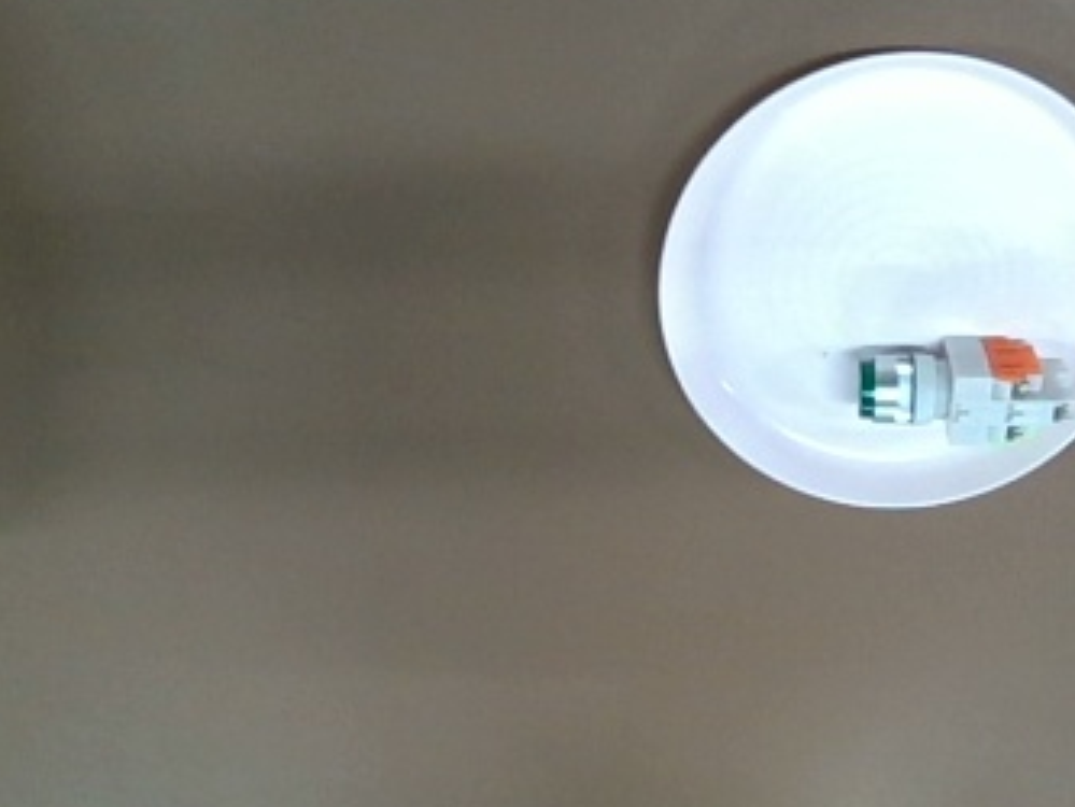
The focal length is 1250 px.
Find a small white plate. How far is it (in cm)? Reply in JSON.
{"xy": [908, 198], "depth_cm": 46.9}
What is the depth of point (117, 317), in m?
0.506
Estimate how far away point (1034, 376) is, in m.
0.473
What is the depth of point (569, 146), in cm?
46.8
